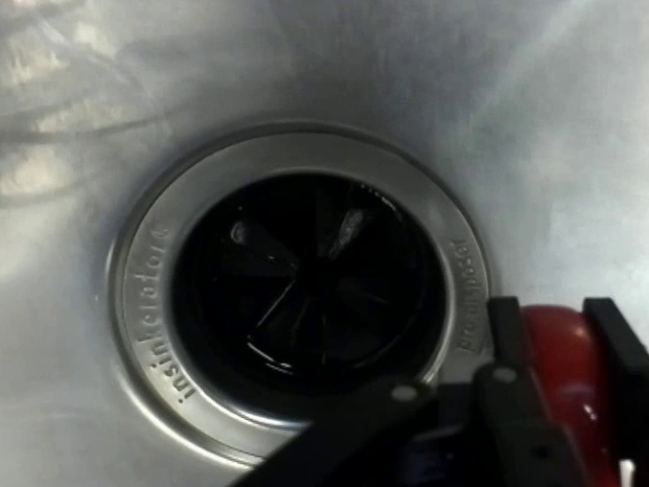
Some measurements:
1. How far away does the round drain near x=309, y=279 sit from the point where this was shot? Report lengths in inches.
around 8.9 in
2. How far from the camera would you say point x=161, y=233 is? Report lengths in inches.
around 8.4 in
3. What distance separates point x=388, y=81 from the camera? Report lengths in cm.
around 19.8 cm
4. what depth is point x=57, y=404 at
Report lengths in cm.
around 23.8 cm
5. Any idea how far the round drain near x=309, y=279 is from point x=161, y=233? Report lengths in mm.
around 46 mm
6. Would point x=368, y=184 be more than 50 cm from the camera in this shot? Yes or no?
no
